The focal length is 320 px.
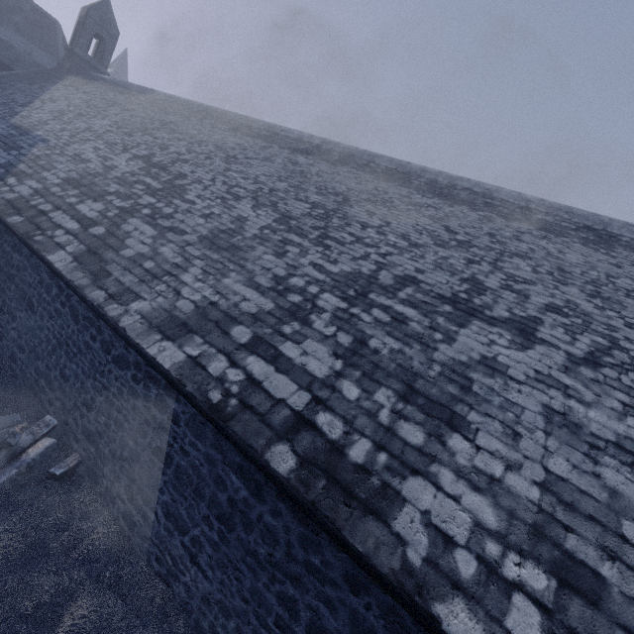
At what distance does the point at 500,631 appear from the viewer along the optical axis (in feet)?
8.38

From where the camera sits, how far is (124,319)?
485cm

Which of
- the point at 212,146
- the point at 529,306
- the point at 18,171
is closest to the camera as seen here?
the point at 529,306

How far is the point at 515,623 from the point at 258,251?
607cm

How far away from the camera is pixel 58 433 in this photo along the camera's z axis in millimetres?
5543

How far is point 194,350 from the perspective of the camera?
4.49m

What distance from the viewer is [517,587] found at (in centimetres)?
276

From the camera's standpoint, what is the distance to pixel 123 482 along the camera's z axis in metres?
4.73

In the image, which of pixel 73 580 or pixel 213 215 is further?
pixel 213 215

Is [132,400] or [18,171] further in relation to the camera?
[18,171]

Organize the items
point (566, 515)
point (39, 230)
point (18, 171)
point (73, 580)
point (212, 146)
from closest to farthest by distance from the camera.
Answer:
point (566, 515)
point (73, 580)
point (39, 230)
point (18, 171)
point (212, 146)

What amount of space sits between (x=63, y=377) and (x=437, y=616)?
6.46m

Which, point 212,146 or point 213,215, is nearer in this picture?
point 213,215

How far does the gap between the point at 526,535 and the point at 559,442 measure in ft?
3.93

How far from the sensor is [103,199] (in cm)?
759

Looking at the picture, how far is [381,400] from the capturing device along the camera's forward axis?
399cm

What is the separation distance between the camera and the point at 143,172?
884 cm

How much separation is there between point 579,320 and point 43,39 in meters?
32.3

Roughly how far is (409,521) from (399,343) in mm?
2274

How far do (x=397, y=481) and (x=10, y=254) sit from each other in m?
9.05

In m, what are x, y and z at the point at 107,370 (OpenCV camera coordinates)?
(-3.39, 0.87, 5.13)

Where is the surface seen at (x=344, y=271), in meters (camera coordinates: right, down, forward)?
(0.51, -0.85, 5.95)

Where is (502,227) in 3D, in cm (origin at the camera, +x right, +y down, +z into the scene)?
(439, -212, 750)
